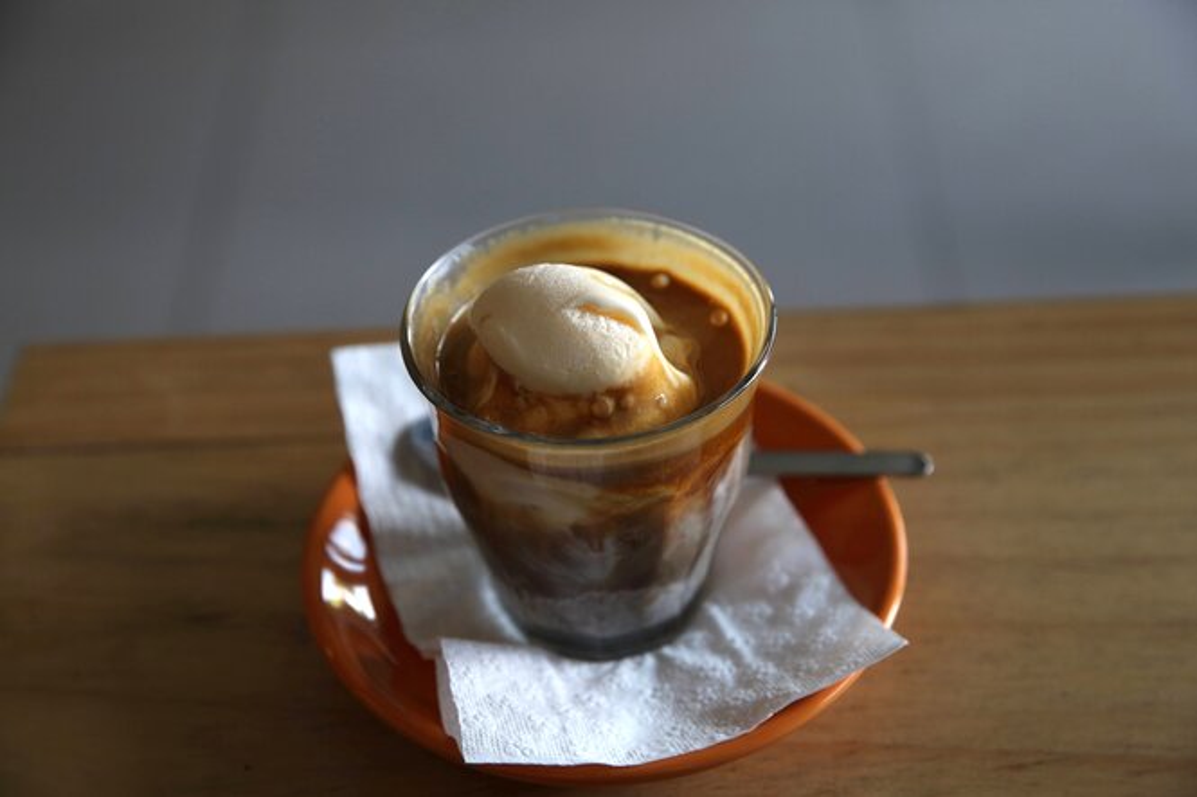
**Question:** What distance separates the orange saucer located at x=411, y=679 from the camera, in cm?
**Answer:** approximately 43.9 cm

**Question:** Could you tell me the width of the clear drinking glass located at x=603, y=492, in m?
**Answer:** approximately 0.072 m

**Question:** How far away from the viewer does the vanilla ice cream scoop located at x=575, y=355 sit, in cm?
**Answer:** approximately 40.8 cm

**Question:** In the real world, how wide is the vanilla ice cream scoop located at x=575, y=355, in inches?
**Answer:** approximately 2.0 in

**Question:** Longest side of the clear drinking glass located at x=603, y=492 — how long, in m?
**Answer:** approximately 0.104 m

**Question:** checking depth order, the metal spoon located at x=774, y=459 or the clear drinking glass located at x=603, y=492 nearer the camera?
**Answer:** the clear drinking glass

